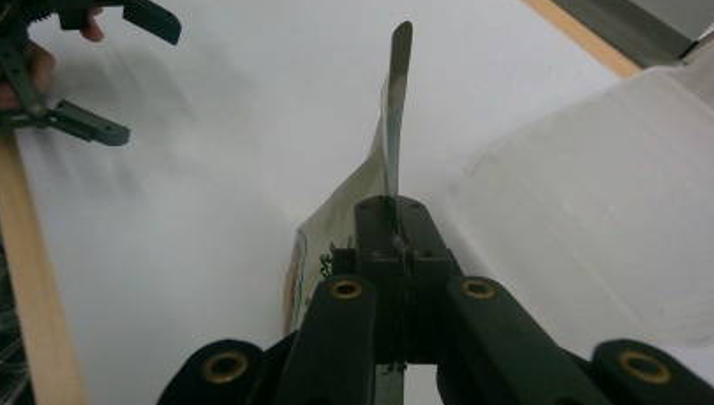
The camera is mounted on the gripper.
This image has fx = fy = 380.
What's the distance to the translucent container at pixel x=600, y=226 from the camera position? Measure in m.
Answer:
0.295
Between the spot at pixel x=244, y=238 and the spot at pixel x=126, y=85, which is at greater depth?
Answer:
spot at pixel x=126, y=85
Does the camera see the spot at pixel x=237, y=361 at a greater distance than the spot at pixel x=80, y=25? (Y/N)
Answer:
N
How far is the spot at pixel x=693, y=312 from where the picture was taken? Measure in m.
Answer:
0.265
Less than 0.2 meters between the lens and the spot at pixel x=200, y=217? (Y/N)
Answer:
N
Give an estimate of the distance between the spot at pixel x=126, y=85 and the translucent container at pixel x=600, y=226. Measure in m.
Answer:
0.410
